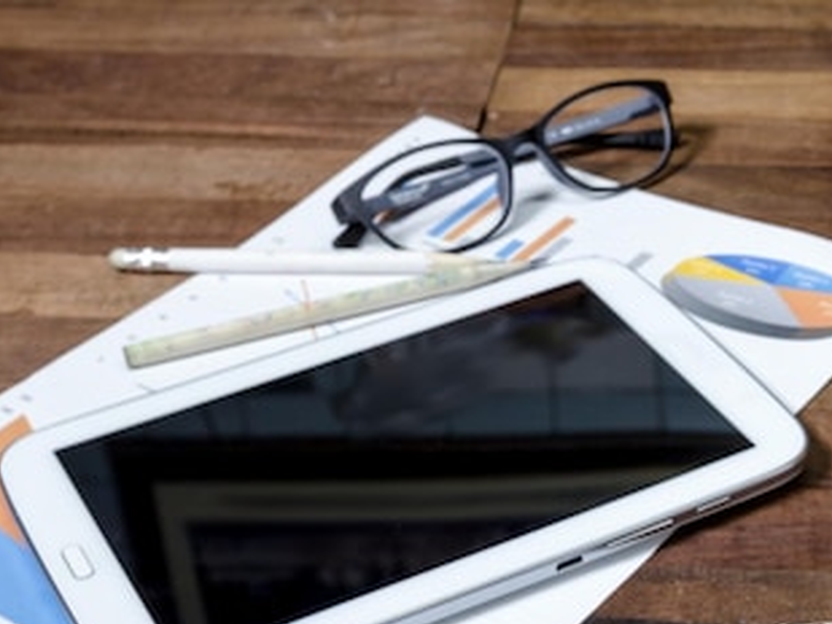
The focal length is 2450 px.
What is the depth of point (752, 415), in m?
0.655
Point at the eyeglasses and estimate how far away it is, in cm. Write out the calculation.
Pixel: (483, 170)
Edge pixels: (337, 235), (669, 117)
Span in pixels = sqrt((669 - 337)^2 + (235 - 117)^2) = 352 px
Real span ≈ 11.2 cm
Depth = focal length * real span / span in pixels = 2450 * 11.2 / 352 = 78.0 cm
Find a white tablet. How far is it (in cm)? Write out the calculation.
Pixel: (389, 477)
Edge pixels: (49, 574), (749, 375)
Span in pixels = sqrt((749 - 49)^2 + (574 - 375)^2) = 728 px
Real span ≈ 18.9 cm
Depth = focal length * real span / span in pixels = 2450 * 18.9 / 728 = 63.6 cm
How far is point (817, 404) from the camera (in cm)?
68.6
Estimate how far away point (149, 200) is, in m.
0.773
